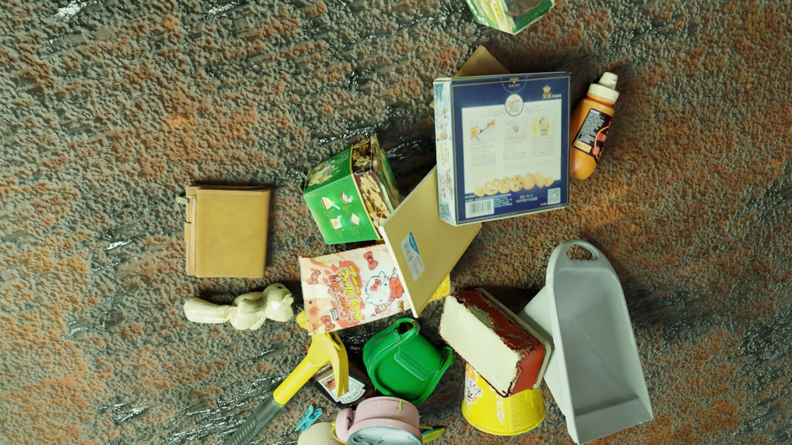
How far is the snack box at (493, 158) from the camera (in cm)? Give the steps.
Edges: (498, 74), (498, 219)
Actual size ≈ 18.9 cm
Apparent size = 219 - 74 = 145 px
Focal length ≈ 570 px
Distance = focal length * actual size / apparent size = 570 * 18.9 / 145 = 74.3 cm
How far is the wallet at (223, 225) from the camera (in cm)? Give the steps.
Edges: (176, 200), (270, 200)
Actual size ≈ 12.5 cm
Apparent size = 270 - 176 = 94 px
Distance = focal length * actual size / apparent size = 570 * 12.5 / 94 = 75.8 cm
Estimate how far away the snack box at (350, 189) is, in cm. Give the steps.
Edges: (334, 154), (377, 239)
Actual size ≈ 12.4 cm
Apparent size = sqrt((377 - 334)^2 + (239 - 154)^2) = 95 px
Distance = focal length * actual size / apparent size = 570 * 12.4 / 95 = 74.4 cm
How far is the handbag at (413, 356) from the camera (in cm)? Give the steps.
Edges: (372, 336), (436, 386)
Actual size ≈ 12.9 cm
Apparent size = sqrt((436 - 372)^2 + (386 - 336)^2) = 81 px
Distance = focal length * actual size / apparent size = 570 * 12.9 / 81 = 90.8 cm
